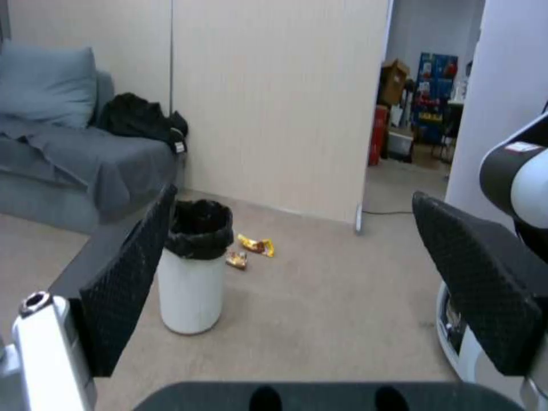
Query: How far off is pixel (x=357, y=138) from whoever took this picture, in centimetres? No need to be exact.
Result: 172 cm.
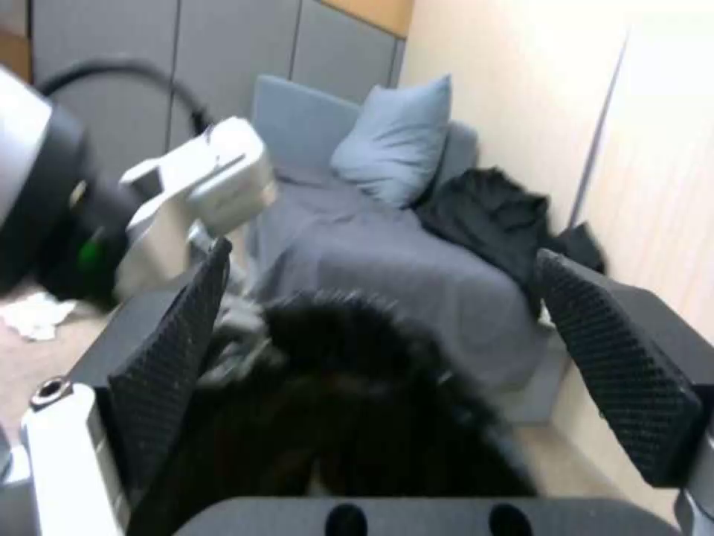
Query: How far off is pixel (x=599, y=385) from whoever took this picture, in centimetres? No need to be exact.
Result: 10 cm.
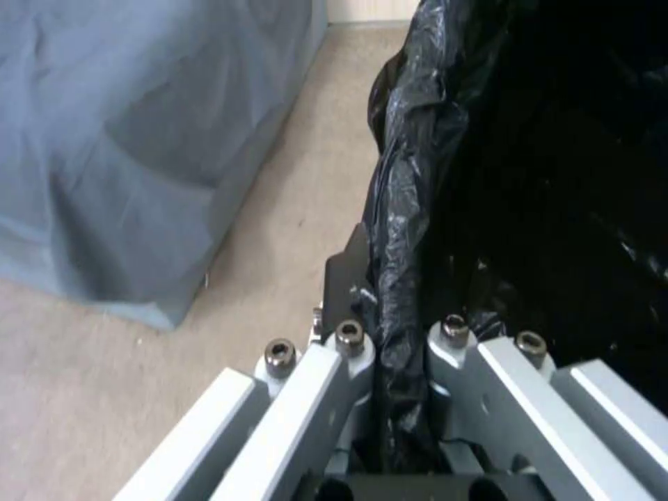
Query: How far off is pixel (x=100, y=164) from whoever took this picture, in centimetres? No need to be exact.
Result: 34 cm.
